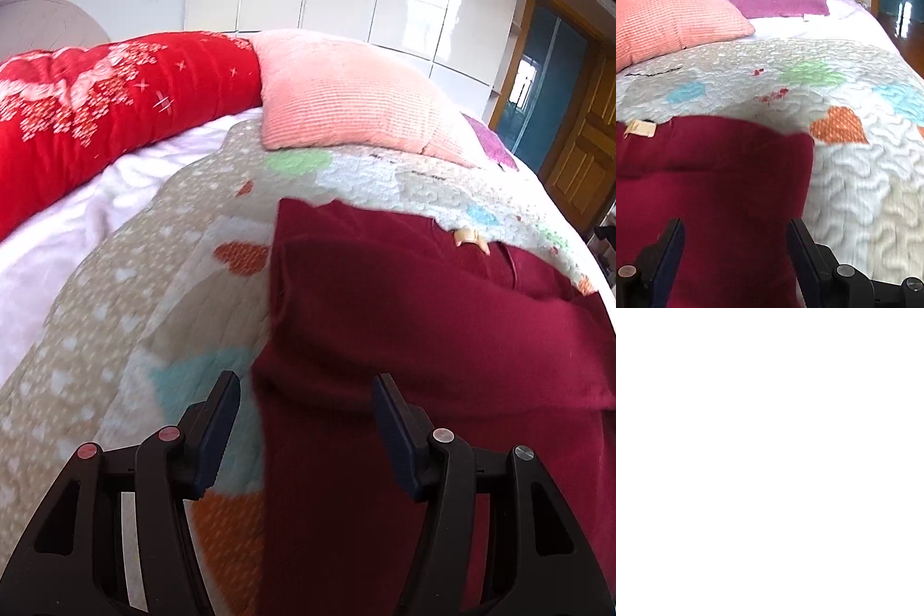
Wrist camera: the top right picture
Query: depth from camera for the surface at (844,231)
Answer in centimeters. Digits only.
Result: 18
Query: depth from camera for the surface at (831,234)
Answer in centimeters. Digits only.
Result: 18
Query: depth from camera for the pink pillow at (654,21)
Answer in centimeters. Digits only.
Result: 37
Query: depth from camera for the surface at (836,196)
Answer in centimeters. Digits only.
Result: 20
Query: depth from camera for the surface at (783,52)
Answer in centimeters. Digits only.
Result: 38
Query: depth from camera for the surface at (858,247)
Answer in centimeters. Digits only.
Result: 17
